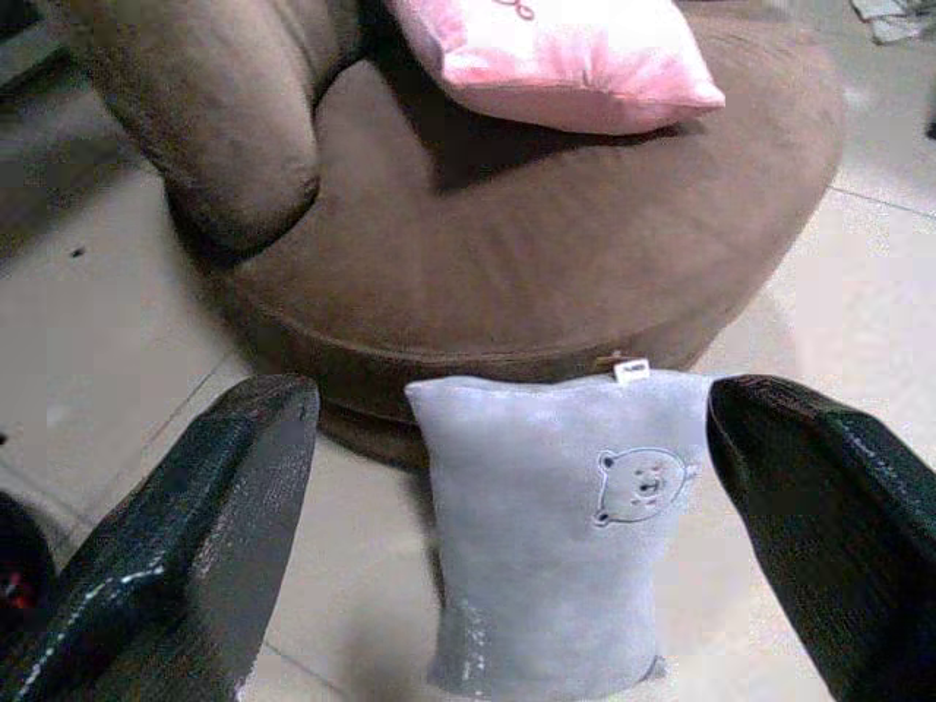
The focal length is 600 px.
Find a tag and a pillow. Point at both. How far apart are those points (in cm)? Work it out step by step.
Tag: pixel (629, 372), depth ≈ 48.7 cm
Pillow: pixel (595, 66), depth ≈ 46.0 cm
Offset in the image plane ≈ 24.1 cm
Depth offset = 48.7 - 46.0 = 2.7 cm
Straight-line distance = √(offset in the image plane² + depth offset²) = √(24.1² + 2.7²) = 24.3 cm
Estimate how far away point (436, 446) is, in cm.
49.3
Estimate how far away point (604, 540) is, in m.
0.489
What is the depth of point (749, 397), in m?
0.090
